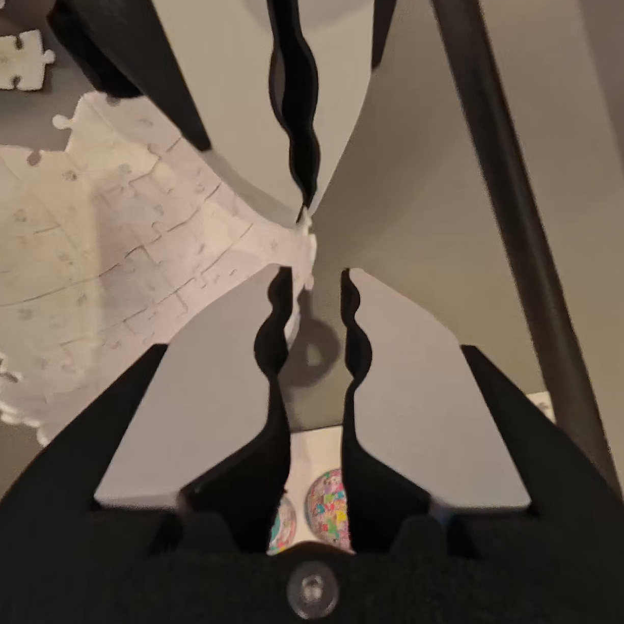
distance camera the point at (462,391)
(Unit: cm)
8.2 centimetres
Estimate depth: the point at (190,436). (Unit: cm)
7.3 centimetres
Determine the distance from the point at (291,254) to the point at (225,28). (Unit: cm)
9.0 centimetres
